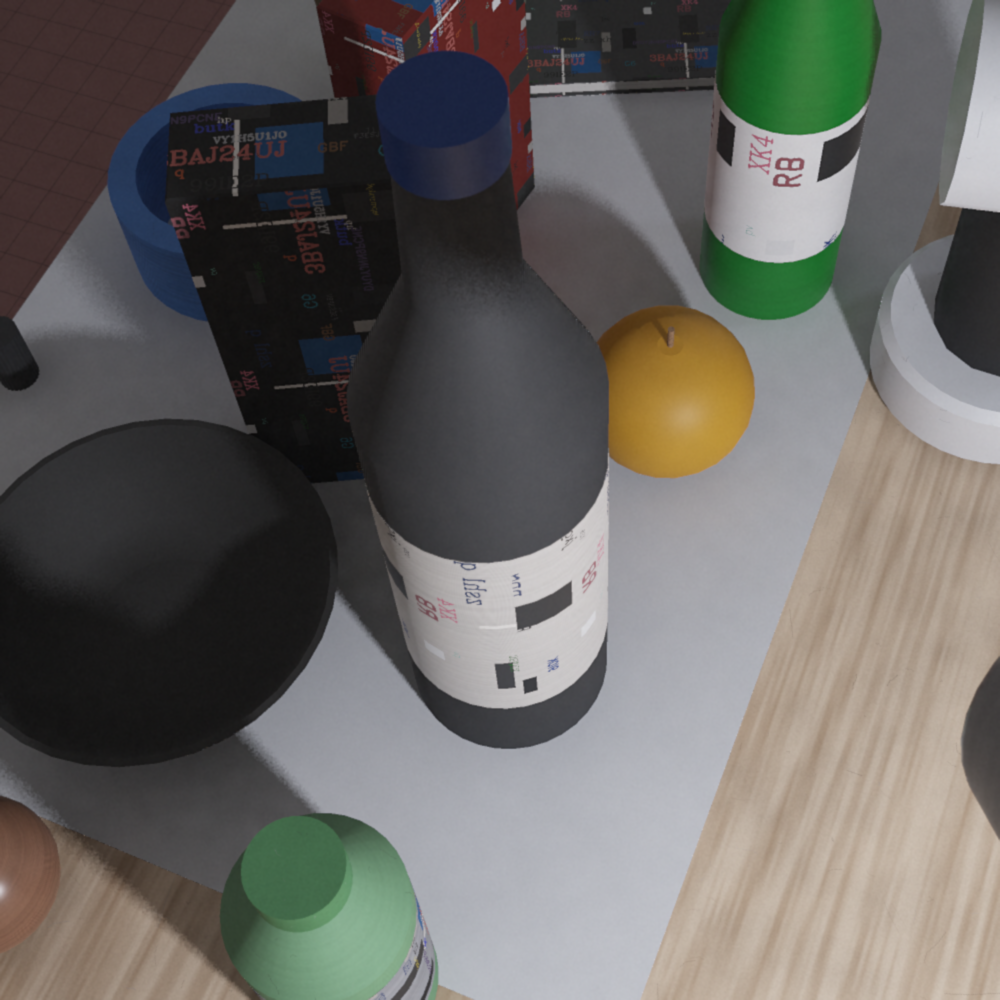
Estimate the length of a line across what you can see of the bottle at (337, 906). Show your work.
Real size ≈ 6.0 cm
Opposite edges: (220, 906), (419, 906)
Size in pixels = 419 − 220 = 199 px
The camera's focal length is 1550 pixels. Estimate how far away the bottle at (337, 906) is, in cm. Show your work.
Depth = focal length × real size / size in pixels = 1550 × 6.0 / 199 = 46.7 cm
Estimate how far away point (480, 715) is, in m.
0.56
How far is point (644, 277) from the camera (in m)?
0.70
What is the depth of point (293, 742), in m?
0.59
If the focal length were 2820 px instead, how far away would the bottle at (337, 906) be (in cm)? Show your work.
Depth = focal length × real size / size in pixels = 2820 × 6.0 / 199 = 85.0 cm
